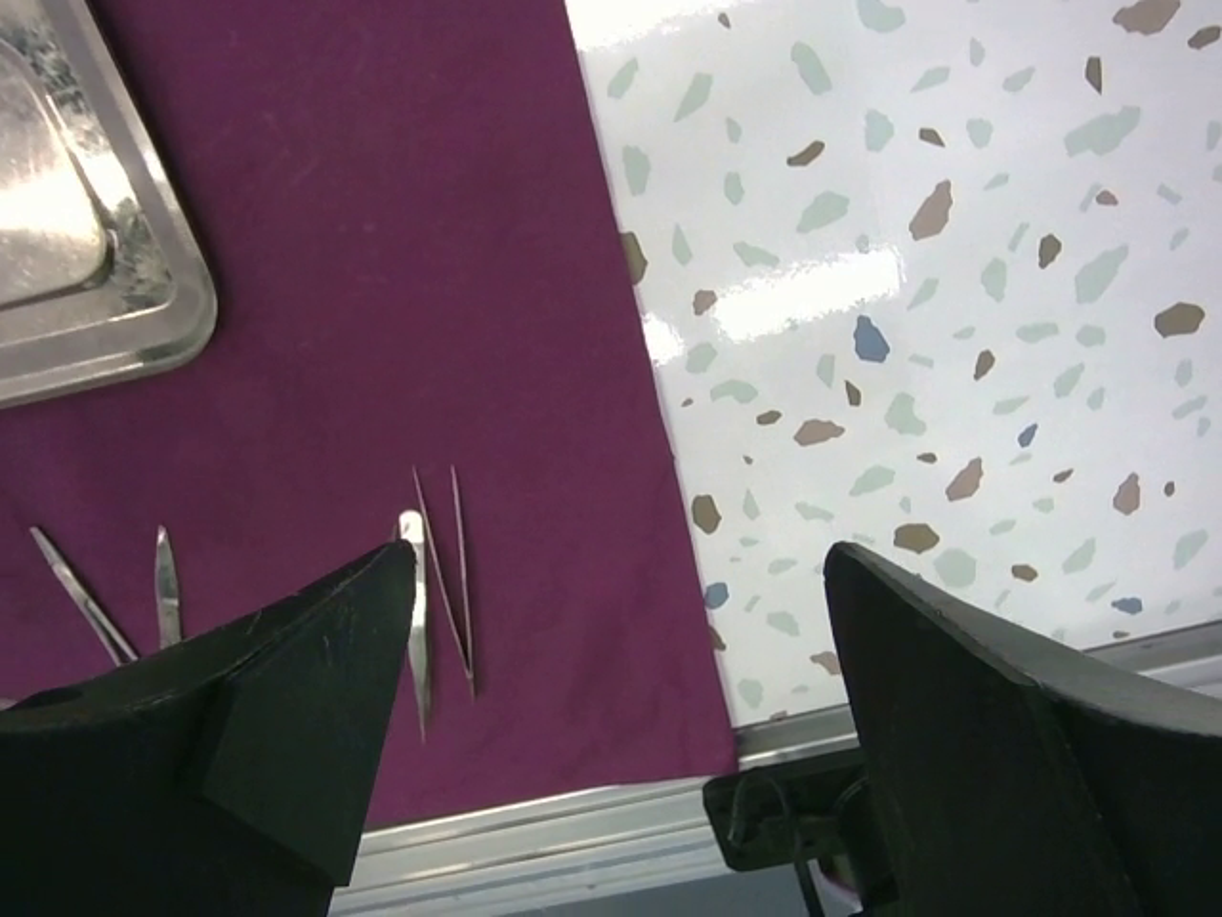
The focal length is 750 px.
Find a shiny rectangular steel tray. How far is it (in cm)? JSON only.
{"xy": [107, 300], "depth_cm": 29.9}
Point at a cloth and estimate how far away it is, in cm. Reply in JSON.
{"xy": [384, 163], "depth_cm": 27.7}
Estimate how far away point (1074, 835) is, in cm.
6.8
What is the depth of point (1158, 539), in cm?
34.5
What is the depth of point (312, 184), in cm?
28.0
